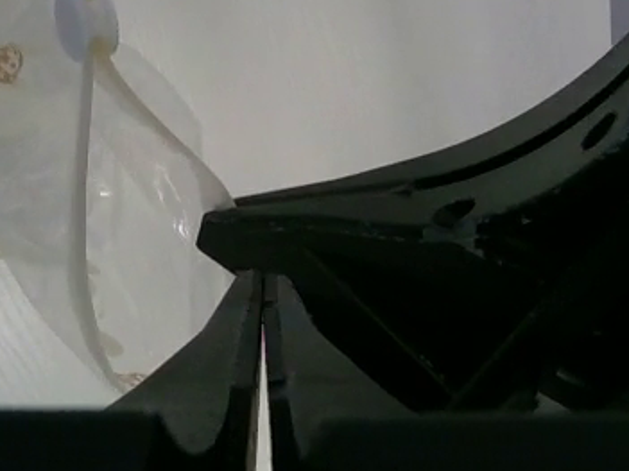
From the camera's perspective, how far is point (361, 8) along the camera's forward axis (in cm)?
42.0

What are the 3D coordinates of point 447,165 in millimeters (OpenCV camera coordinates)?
(30, -16, 160)

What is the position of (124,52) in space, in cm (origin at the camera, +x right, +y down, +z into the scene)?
(-8.7, -8.4, 31.0)

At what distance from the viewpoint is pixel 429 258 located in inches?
5.92

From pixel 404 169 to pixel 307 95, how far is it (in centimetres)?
24.2

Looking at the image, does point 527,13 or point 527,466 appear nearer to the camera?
point 527,466

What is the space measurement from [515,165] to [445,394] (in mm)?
56

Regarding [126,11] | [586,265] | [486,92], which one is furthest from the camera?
[486,92]

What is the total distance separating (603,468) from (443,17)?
0.49m

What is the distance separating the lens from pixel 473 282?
0.15 m

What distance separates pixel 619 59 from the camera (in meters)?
0.14

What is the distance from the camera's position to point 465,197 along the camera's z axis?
146 mm

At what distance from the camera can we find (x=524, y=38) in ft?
1.88

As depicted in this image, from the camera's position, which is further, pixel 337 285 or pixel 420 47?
pixel 420 47

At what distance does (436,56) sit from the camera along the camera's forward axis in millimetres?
487

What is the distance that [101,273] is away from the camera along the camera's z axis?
327 mm

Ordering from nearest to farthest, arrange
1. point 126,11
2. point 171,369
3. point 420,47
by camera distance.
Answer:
point 171,369 → point 126,11 → point 420,47

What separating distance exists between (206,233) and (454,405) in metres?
0.08

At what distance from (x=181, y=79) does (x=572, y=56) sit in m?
0.44

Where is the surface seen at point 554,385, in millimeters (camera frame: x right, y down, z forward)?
(46, 29, 139)

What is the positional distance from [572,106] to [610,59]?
12 millimetres

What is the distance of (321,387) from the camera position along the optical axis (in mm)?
84

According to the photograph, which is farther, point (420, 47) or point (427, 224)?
point (420, 47)
